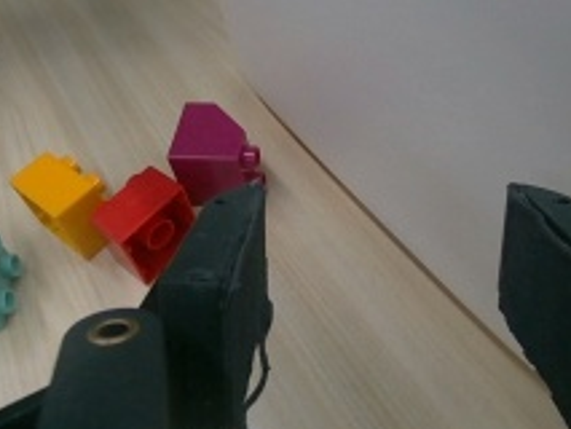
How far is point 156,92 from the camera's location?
303 mm

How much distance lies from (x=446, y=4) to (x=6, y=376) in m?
0.20

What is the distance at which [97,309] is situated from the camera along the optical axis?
0.762 feet

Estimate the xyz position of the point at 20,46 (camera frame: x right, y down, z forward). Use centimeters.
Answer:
(-15.0, -9.6, 34.0)

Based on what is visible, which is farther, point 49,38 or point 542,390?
point 49,38

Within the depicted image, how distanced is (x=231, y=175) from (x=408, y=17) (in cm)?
13.1

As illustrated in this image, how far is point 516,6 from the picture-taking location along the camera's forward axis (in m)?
0.08

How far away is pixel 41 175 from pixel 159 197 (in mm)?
51

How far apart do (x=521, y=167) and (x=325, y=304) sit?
12.0 centimetres

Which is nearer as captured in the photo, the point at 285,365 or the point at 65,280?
the point at 285,365

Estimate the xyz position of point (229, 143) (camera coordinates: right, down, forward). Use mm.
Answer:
(-22, -28, 232)

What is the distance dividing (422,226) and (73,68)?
222 mm

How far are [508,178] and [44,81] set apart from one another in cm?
27.1

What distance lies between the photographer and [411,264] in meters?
0.23

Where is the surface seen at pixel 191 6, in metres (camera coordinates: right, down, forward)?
(-0.055, -0.123, 0.344)

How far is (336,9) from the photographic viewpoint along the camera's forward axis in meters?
0.16

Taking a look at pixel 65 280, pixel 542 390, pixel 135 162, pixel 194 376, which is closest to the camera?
pixel 194 376

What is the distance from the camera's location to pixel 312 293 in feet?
0.73

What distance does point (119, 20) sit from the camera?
13.57 inches

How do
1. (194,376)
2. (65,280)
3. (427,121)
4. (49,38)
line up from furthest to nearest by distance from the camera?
(49,38) → (65,280) → (427,121) → (194,376)

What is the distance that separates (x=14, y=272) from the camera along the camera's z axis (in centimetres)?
24.0

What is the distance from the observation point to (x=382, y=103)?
0.545ft

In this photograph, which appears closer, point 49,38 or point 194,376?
point 194,376
